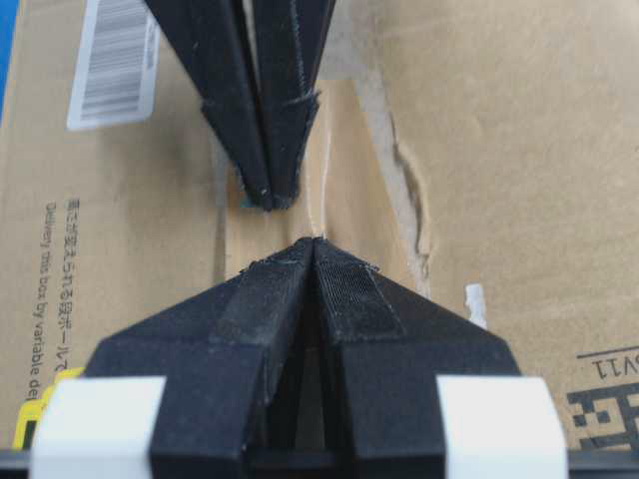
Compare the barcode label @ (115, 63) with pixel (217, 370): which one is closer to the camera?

pixel (217, 370)

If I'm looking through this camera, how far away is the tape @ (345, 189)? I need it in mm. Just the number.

169

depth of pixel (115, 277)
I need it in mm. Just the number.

177

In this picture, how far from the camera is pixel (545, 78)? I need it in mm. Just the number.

172

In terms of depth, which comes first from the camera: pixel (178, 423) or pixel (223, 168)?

pixel (178, 423)

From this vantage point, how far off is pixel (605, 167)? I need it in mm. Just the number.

159

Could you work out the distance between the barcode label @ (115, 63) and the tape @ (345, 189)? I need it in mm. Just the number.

95

